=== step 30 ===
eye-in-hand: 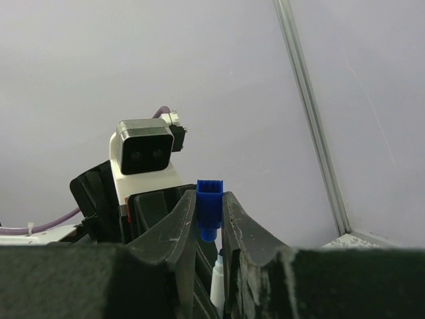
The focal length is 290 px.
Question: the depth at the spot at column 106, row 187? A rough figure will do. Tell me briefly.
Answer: Estimated at 29 cm.

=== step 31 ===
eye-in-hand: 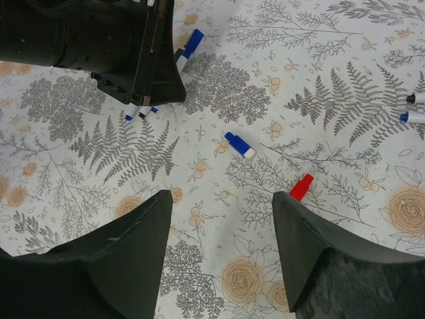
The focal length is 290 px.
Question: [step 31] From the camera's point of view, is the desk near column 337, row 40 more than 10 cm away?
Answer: Yes

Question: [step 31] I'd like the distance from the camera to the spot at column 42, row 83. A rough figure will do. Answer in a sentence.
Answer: The spot at column 42, row 83 sits about 45 cm away.

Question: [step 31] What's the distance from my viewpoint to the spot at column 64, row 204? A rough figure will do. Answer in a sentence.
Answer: It's 36 cm away.

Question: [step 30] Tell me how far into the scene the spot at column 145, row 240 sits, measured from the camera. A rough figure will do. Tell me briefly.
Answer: Looks like 8 cm.

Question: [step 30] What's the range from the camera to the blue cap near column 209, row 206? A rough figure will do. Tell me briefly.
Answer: Roughly 14 cm from the viewpoint.

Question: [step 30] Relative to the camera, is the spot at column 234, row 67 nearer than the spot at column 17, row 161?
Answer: No

